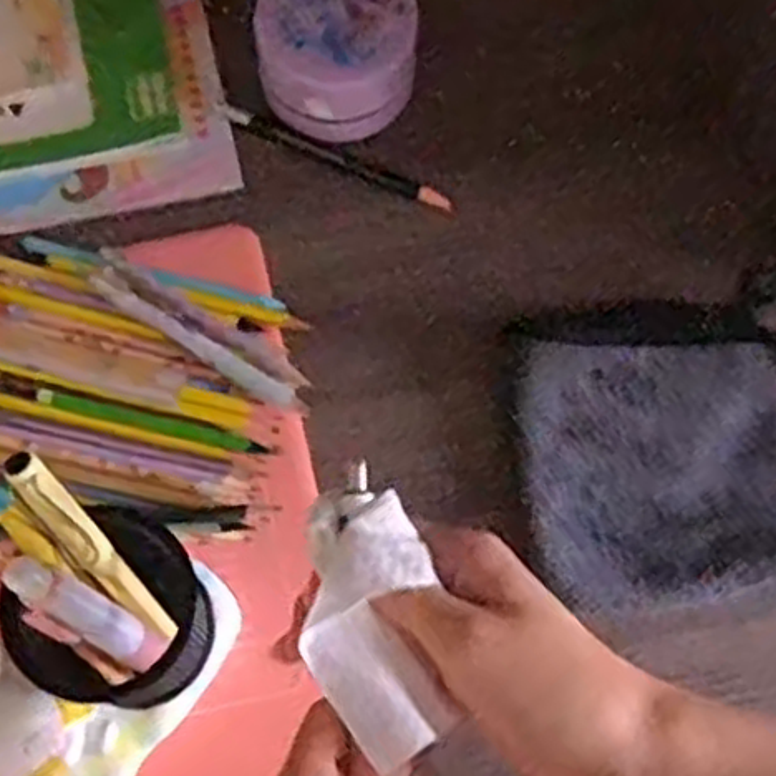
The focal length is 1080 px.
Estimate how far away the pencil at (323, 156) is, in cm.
57.5
